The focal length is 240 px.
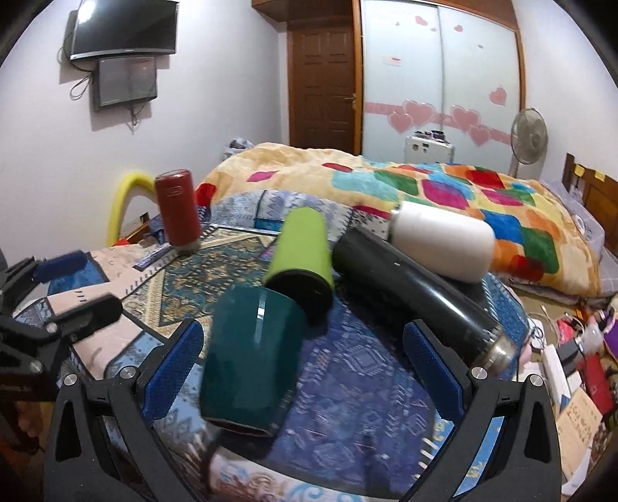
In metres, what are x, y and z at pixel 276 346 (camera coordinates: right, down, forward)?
(-0.015, 0.053, 0.133)

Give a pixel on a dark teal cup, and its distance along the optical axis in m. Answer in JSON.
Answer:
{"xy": [251, 359], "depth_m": 0.122}

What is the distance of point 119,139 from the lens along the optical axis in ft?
2.894

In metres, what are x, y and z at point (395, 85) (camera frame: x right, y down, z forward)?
(0.777, -1.424, 1.507)

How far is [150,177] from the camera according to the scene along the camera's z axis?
115.0 cm

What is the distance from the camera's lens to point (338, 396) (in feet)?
0.517

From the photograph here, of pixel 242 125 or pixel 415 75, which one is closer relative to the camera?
pixel 415 75

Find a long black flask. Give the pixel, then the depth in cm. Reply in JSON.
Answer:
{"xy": [417, 297], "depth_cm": 17.3}

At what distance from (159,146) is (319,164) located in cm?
110.4

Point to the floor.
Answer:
[539,301]

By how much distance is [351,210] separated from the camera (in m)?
0.541

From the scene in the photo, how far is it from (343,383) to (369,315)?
0.082m

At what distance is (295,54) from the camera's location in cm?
203.6

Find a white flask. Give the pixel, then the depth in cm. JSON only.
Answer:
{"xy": [444, 241], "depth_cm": 23.9}

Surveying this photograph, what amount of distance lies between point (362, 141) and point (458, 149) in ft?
2.836

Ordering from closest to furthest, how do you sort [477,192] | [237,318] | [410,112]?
[237,318]
[477,192]
[410,112]

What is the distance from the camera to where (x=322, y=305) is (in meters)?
0.206

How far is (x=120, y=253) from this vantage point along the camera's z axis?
499 millimetres

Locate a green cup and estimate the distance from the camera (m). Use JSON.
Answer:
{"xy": [305, 251], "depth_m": 0.221}

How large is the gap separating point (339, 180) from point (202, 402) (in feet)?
1.940

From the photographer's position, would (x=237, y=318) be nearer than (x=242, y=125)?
Yes

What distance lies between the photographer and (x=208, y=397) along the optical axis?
10.9 cm

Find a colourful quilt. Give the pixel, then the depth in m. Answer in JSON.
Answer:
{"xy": [425, 185], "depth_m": 0.659}
